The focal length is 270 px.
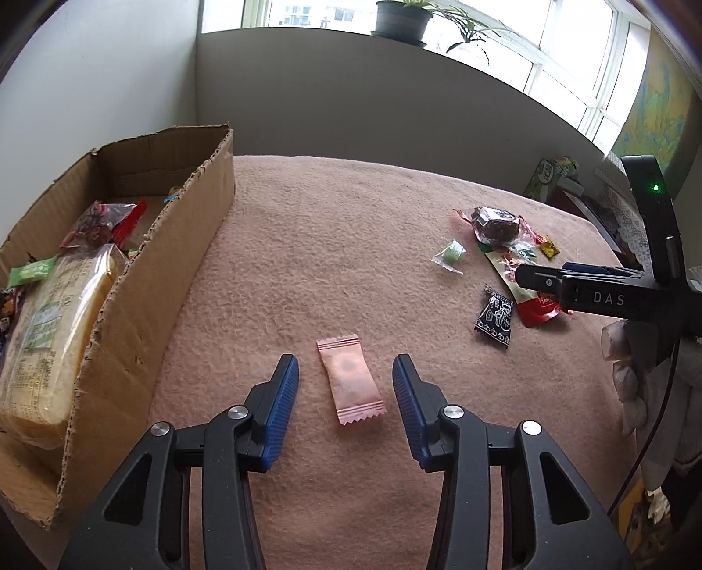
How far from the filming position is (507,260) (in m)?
0.207

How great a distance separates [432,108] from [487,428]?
2.533 ft

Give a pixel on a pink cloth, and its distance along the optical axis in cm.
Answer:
(334, 228), 20.0 cm

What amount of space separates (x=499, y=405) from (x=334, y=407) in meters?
0.096

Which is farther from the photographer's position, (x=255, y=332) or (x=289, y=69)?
(x=289, y=69)

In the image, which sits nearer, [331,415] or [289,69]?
[331,415]

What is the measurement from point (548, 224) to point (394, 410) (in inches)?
14.09

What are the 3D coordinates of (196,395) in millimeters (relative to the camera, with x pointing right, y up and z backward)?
(-71, -49, -106)

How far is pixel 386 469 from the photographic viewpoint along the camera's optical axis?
101 mm

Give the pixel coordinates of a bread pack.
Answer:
[53,333]

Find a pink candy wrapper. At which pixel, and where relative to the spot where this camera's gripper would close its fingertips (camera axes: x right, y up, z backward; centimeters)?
[351,382], offset (0.3, -0.9, 0.8)

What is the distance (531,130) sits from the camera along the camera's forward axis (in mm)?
619

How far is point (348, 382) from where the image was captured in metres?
0.122

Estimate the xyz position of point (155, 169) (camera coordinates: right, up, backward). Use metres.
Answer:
(-0.171, 0.110, -0.180)

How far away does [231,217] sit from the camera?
19.4 centimetres

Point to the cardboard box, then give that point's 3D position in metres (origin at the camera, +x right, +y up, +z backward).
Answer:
(193, 219), at (-0.082, 0.038, -0.125)

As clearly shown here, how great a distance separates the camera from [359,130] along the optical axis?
0.629m

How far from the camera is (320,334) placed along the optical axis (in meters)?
0.142

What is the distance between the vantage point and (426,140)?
0.664 m

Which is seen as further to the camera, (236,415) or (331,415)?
(331,415)

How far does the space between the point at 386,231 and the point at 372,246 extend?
0.024 m
